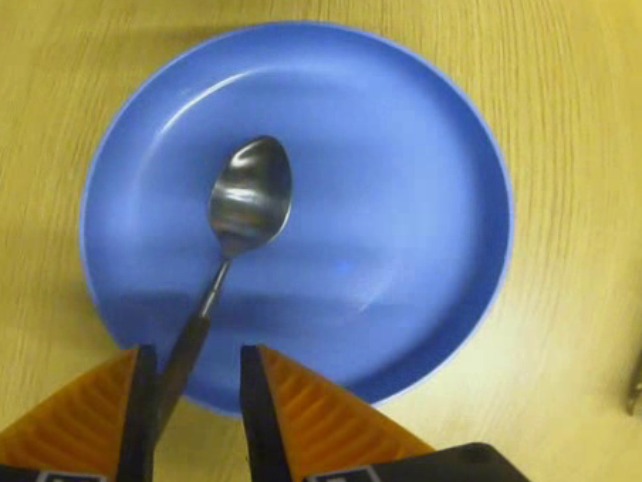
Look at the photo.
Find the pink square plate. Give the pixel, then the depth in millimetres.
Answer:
No pink square plate in view
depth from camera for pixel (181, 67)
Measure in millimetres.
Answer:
203
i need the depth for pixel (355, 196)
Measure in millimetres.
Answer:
220
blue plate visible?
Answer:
Yes
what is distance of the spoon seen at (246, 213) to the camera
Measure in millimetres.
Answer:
209
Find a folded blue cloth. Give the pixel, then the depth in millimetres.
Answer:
Not in frame
